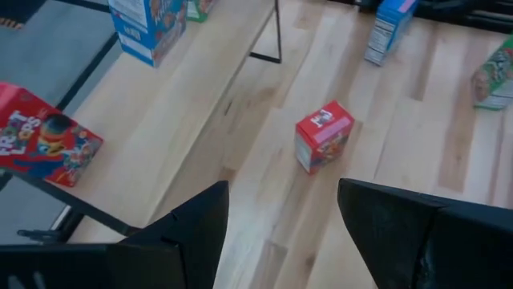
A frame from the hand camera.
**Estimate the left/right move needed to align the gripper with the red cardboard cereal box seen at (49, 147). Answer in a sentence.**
Measured left/right from the fingertips, the red cardboard cereal box seen at (49, 147) sits 24.5 cm left.

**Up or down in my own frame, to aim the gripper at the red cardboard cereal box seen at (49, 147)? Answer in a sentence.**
In the gripper's frame, pointing straight at the red cardboard cereal box seen at (49, 147) requires the gripper to move down.

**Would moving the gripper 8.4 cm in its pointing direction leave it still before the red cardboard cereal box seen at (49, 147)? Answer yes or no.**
yes

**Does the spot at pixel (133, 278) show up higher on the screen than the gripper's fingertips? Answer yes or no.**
No.

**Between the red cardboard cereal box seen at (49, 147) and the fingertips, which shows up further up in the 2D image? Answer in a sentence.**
The red cardboard cereal box seen at (49, 147) is further up in the 2D image.

